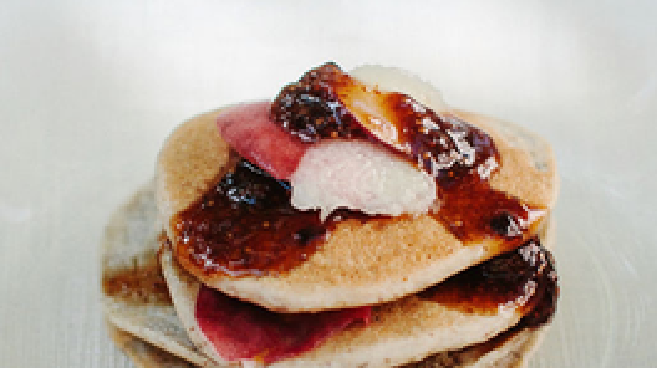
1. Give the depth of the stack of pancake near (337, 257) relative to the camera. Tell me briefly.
Close to 0.547 meters.
